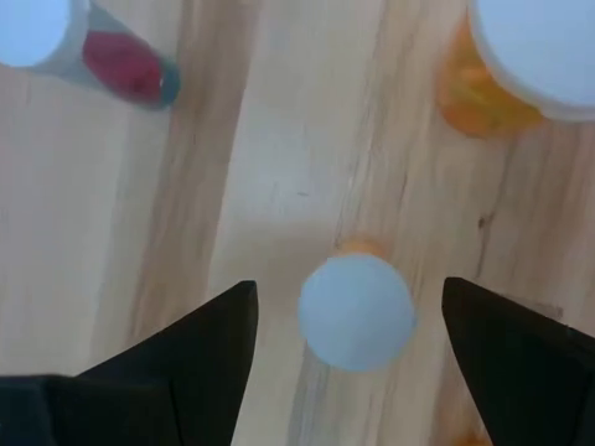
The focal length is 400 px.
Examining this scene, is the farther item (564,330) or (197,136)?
(197,136)

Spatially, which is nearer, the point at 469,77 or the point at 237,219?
the point at 469,77

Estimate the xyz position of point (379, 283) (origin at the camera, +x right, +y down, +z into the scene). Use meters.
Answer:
(0.019, 0.014, 0.089)

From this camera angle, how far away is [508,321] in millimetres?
75

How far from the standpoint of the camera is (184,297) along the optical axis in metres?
0.162

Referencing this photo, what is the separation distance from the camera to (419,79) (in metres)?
0.143

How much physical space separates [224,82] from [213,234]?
5.8 centimetres

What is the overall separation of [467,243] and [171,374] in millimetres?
117

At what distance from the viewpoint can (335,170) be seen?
0.490 ft

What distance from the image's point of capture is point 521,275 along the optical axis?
0.464ft

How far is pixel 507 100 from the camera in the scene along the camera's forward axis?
0.095 meters

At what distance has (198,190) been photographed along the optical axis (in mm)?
158

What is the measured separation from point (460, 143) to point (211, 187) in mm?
94

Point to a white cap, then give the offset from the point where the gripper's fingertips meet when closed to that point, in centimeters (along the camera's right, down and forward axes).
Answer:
(358,309), offset (0.0, -0.1, -1.8)

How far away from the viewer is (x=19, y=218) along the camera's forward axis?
171 millimetres

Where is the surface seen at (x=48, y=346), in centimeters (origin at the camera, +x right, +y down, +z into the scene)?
(-10.6, 5.3, 17.3)

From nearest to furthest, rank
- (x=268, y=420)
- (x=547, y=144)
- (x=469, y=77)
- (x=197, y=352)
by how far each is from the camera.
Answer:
(x=197, y=352)
(x=469, y=77)
(x=547, y=144)
(x=268, y=420)

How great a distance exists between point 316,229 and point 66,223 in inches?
4.08

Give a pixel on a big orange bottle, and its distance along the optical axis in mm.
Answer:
(567,50), 75 mm
